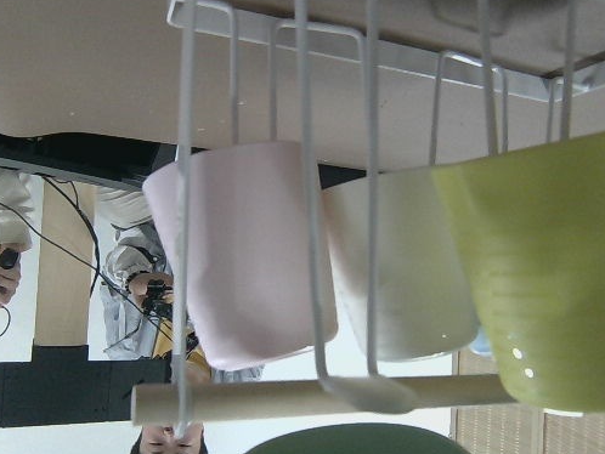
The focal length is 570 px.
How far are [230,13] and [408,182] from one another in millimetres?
103

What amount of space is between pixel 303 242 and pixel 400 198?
4.8 cm

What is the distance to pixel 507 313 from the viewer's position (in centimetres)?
16.9

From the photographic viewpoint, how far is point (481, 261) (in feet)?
0.562

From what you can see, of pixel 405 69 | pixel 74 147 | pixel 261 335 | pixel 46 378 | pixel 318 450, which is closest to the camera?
pixel 318 450

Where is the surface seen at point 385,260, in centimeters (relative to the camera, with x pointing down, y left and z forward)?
(1.4, -3.5, 23.9)

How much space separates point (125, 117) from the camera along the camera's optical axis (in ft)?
1.591

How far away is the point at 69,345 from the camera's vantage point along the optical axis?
3.624 feet

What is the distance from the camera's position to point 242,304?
8.27 inches

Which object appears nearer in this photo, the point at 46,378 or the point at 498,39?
the point at 498,39

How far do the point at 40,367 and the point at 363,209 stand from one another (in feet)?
3.378

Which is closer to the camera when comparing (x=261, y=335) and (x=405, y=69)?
(x=261, y=335)

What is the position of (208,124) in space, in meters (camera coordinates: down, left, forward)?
(-0.088, 0.081, 0.493)

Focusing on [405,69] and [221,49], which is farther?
[221,49]

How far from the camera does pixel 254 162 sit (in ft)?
0.706

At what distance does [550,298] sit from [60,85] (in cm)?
36.5

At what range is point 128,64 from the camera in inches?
13.96

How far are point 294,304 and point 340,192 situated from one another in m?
0.058

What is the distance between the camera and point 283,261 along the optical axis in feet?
0.704

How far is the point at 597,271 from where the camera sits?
0.151 meters

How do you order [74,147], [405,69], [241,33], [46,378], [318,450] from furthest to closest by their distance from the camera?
1. [46,378]
2. [74,147]
3. [405,69]
4. [241,33]
5. [318,450]

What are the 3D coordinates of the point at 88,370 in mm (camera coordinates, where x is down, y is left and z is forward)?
(284, 422, 1112)

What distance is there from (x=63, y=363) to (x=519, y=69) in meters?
1.033
